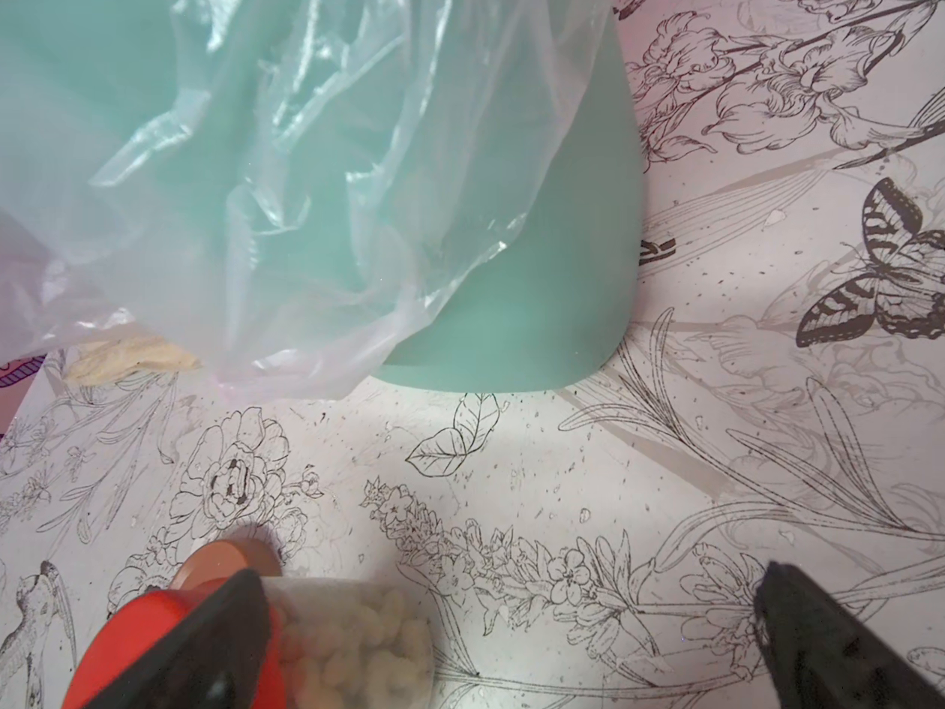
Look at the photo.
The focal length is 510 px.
In the camera on the hand, the liner located at (155,103) is how much up or down from the gripper center line (millimeters)? Tell me briefly.
Answer: Should be 79 millimetres up.
Lateral shift needed to align the end effector with the liner located at (155,103) (millimeters)? Tell me briefly.
Answer: Just about 59 millimetres left.
Would the liner located at (155,103) remain out ahead of the end effector after it moves 10 millimetres forward? Reply YES or NO.
Answer: YES.
